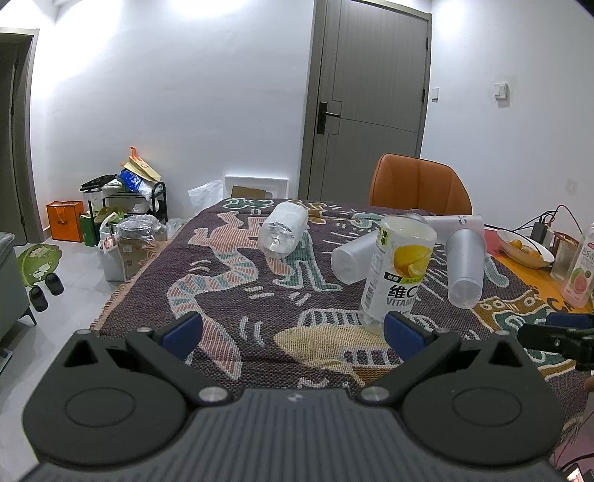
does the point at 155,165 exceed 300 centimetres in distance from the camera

No

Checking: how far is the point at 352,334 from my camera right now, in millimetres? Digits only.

300

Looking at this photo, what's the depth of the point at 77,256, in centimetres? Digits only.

169.0

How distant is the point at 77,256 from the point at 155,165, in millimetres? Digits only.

968

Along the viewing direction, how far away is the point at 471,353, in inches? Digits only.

3.0

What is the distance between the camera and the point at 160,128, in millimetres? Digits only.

1695

